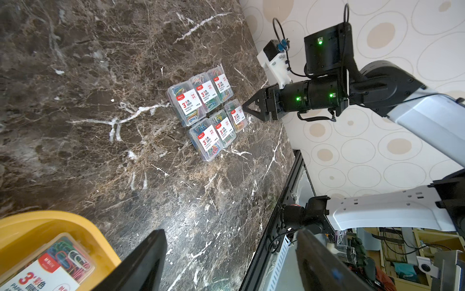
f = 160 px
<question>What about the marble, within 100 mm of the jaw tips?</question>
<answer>No.</answer>
